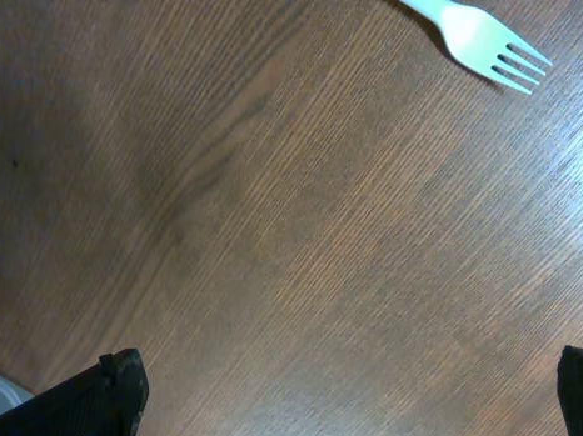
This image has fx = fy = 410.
planar fingertip move to the white plastic fork (inches) = right: 3 and up: 3
forward distance from fingertips along the gripper's axis to the white plastic fork (inches) = 6
